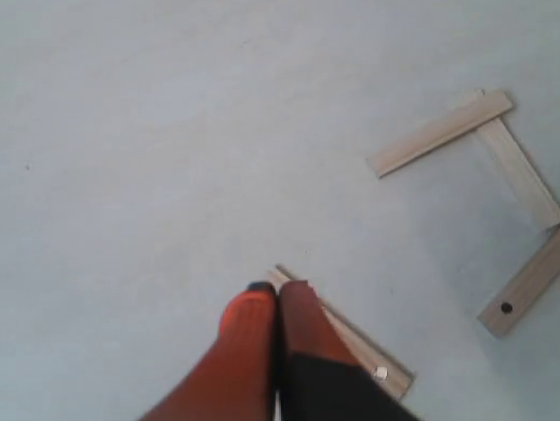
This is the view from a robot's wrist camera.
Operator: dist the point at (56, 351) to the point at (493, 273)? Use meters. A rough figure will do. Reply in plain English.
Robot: The distance separating the point at (56, 351) and the point at (493, 273) is roughly 0.28 meters.
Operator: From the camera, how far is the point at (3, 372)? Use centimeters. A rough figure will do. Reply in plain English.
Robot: The point at (3, 372) appears at a camera distance of 33 centimeters.
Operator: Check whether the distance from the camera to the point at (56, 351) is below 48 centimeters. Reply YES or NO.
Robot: YES
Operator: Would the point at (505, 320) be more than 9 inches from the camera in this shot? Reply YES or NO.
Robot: YES
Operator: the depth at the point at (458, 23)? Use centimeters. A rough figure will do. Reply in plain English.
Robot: In this image, the depth of the point at (458, 23) is roughly 41 centimeters.
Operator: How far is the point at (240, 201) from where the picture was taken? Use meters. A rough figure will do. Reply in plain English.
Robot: Measured from the camera, the point at (240, 201) is 0.36 meters away.
